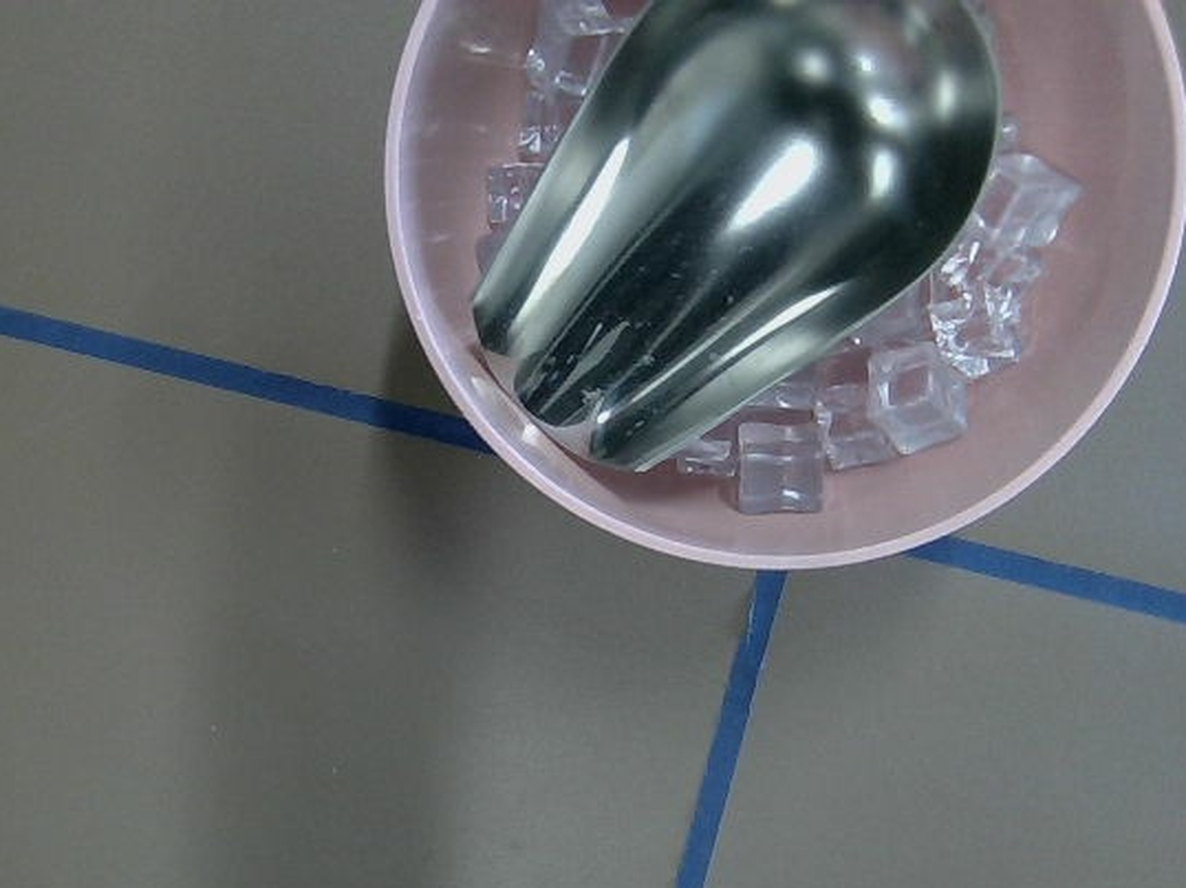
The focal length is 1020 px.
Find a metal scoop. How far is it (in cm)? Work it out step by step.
Pixel: (768, 164)
Endpoints: (619, 52), (847, 330)
Span in pixels = sqrt((847 - 619)^2 + (330 - 52)^2) = 360 px
True span: about 9.4 cm
Distance = focal length * true span / span in pixels = 1020 * 9.4 / 360 = 26.6 cm
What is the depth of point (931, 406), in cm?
29.8
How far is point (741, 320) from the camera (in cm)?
27.8
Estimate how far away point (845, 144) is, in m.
0.268
